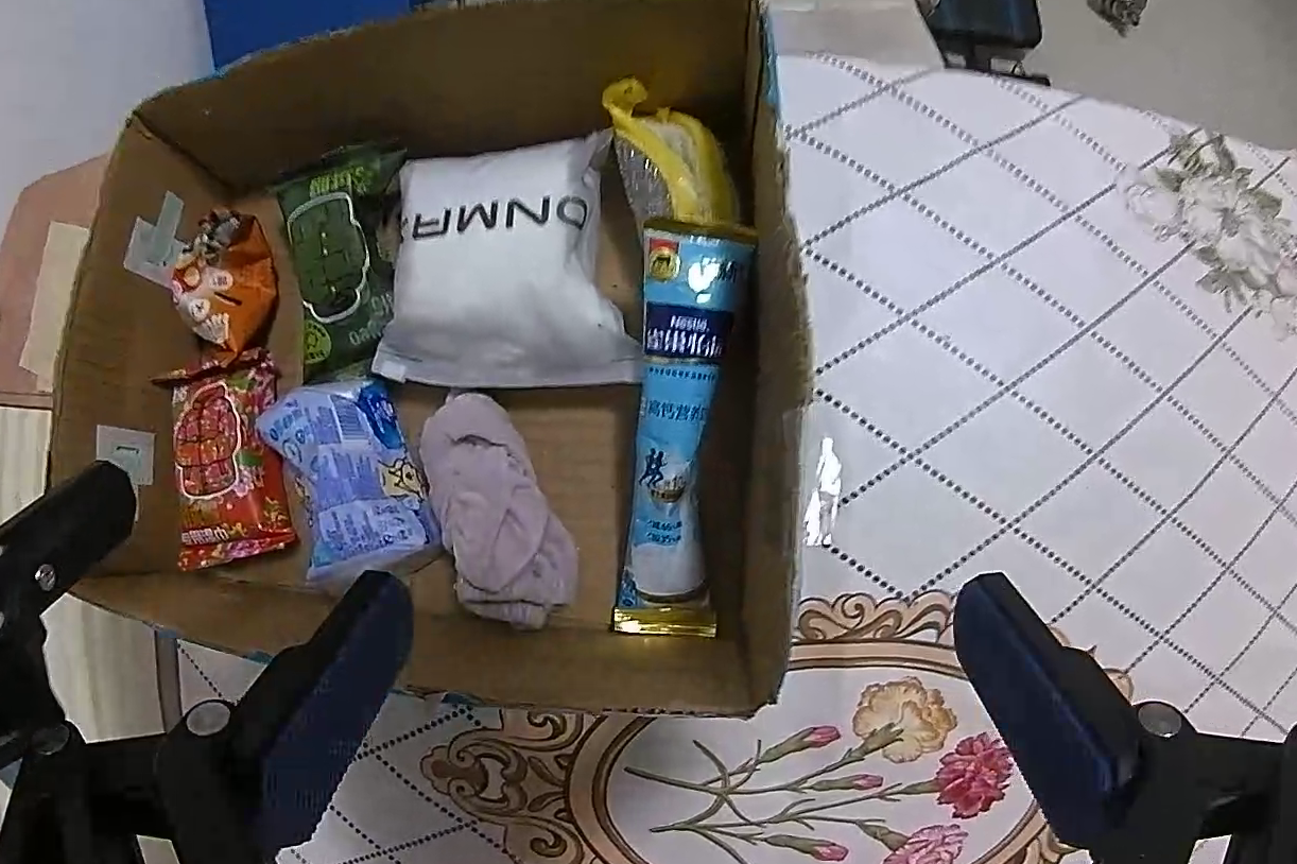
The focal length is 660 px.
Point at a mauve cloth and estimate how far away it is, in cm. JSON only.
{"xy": [500, 508], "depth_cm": 25.0}
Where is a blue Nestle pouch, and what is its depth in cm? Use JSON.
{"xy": [680, 413], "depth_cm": 24.8}
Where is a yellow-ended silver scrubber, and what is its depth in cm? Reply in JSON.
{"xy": [675, 163], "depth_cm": 25.9}
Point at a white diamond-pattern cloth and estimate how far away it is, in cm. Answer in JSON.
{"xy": [1057, 349], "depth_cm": 30.0}
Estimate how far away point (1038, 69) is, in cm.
111.3
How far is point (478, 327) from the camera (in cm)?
25.8
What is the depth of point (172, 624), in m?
0.18
